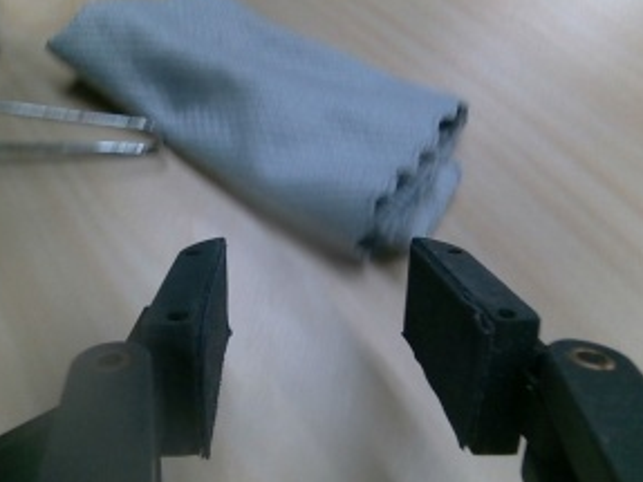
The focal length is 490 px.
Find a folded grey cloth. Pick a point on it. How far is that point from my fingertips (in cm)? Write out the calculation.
Where the fingertips would meet: at (313, 276), depth ≈ 11.2 cm
Folded grey cloth: at (272, 115), depth ≈ 16.9 cm
Forward = object depth − fingertip depth = 16.9 − 11.2 = 5.7 cm
Right of the fingertips ≈ -1.0 cm
Down from the fingertips ≈ -5.3 cm
Distance = √(forward² + right² + down²) = √(5.7² + (-1.0)² + (-5.3)²) = 7.8 cm
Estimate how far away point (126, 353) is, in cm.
6.8
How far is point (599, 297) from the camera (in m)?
0.139
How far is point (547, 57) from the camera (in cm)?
19.7
